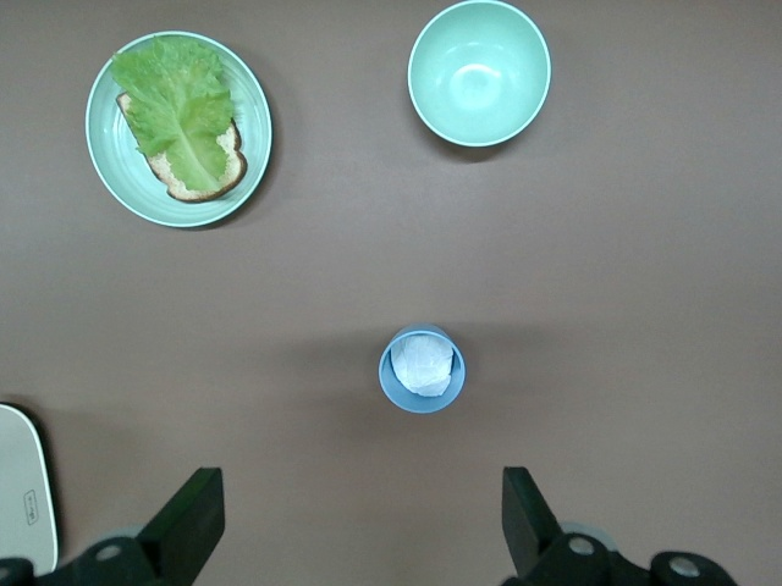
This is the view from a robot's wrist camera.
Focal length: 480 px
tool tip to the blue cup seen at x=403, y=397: 12 inches.
